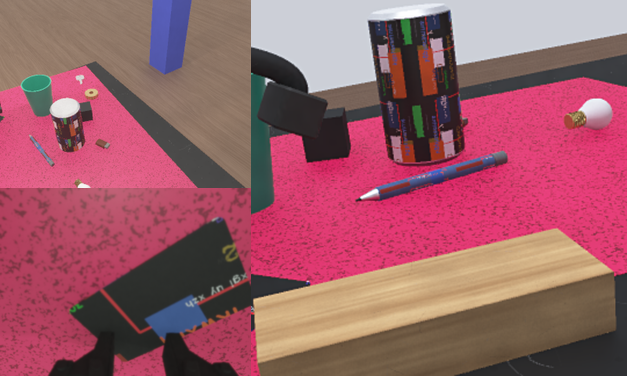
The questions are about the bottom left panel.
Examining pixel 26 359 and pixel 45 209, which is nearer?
pixel 45 209

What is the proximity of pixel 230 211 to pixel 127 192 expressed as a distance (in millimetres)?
43

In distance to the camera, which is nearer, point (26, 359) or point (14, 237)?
point (14, 237)

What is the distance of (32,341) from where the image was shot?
10.5 centimetres

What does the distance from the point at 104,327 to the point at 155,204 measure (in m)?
0.07

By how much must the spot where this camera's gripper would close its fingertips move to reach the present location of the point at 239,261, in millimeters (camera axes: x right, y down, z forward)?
(44, -46, -21)

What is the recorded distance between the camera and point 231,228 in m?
0.07

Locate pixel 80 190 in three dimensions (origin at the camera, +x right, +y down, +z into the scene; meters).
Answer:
(-0.017, -0.035, 0.066)

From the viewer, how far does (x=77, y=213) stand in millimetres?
70

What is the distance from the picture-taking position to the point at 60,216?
0.07 metres

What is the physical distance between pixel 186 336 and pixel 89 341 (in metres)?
0.06

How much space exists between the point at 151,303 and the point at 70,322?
1.83 inches

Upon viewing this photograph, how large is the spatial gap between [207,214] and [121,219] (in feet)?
0.12

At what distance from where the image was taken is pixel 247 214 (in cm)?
7.1

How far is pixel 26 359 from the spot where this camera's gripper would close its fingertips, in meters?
0.08

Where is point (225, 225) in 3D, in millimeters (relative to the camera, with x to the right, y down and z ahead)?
(41, -24, 72)

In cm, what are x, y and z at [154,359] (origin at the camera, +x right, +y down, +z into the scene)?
(1.9, 5.2, 11.5)

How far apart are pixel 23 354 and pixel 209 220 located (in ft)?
0.42

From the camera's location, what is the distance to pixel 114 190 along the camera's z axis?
0.216 ft

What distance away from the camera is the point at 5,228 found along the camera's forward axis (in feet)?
0.24

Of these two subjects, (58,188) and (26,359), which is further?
(26,359)

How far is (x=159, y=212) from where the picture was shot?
7.0cm

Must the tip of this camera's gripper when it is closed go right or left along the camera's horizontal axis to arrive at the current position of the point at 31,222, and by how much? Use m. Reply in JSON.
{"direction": "left", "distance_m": 0.047}

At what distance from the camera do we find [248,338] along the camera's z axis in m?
0.11
